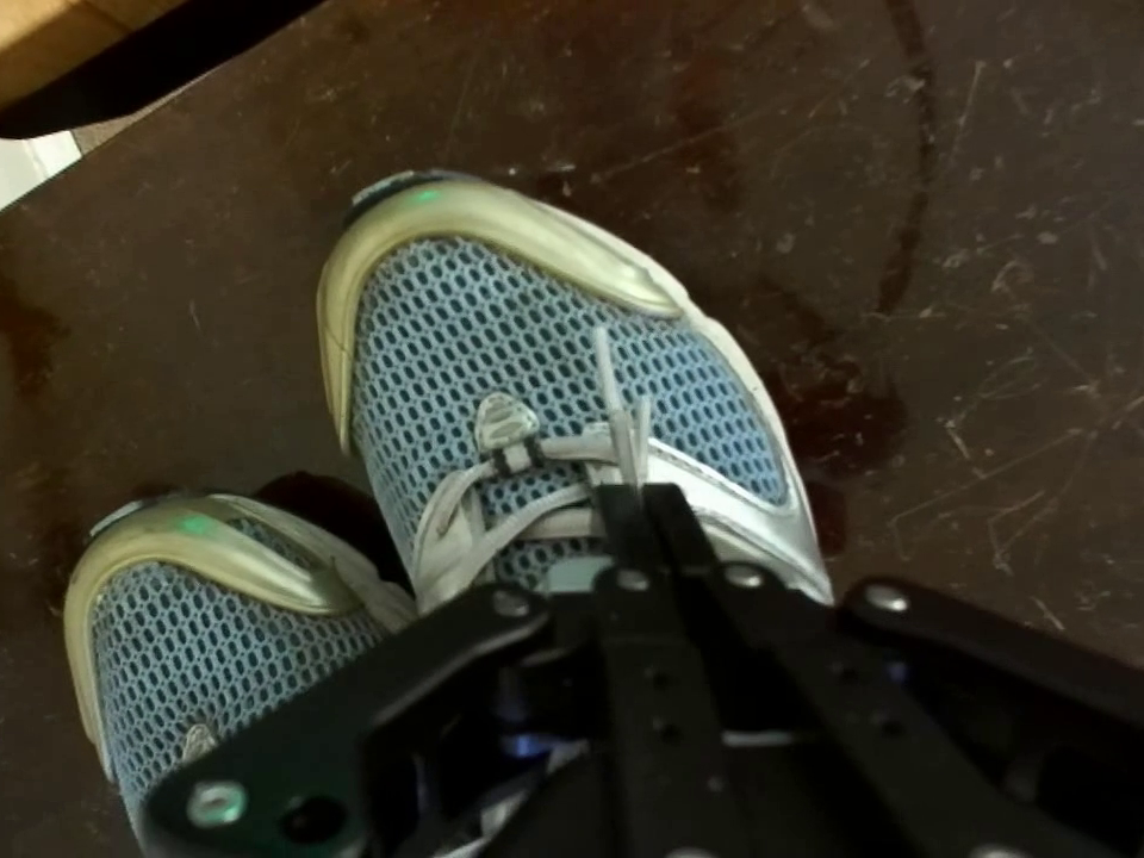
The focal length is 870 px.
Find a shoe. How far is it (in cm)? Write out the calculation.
Pixel: (499, 314)
Edge pixels: (326, 394), (762, 385)
Size in pixels = sqrt((762 - 326)^2 + (394 - 385)^2) = 436 px
Actual size ≈ 10.4 cm
Distance from the camera = focal length * actual size / size in pixels = 870 * 10.4 / 436 = 20.8 cm
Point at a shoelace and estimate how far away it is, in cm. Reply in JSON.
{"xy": [553, 516], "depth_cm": 18.2}
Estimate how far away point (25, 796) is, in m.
0.31
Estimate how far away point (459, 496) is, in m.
0.19
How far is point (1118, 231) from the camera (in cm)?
22.4
